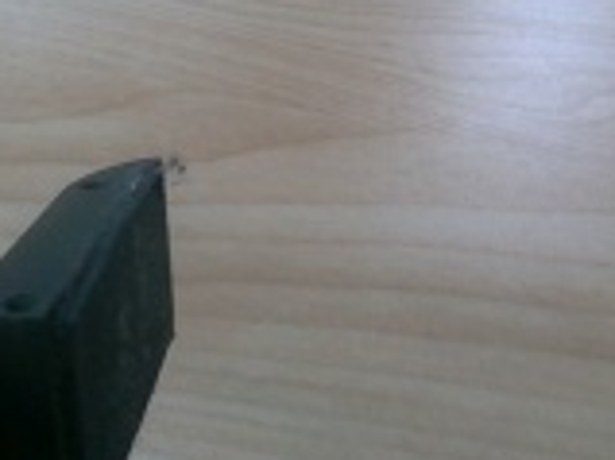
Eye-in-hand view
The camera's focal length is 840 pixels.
What's the distance to the spot at (369, 353) from the camera position?
1) 24.4 cm
2) 14.6 cm
3) 40.8 cm
=> 2
Who's farther from the camera here, the spot at (272, 28) or the spot at (353, 334)?
1) the spot at (353, 334)
2) the spot at (272, 28)
=> 2
Can you tell how far the spot at (419, 52) is from the camera?
1) 31.2 cm
2) 20.3 cm
3) 48.0 cm
4) 73.9 cm
=> 2
For this image, determine the depth of the spot at (276, 48).
1) 20.3 cm
2) 38.2 cm
3) 134.8 cm
4) 71.8 cm
=> 1
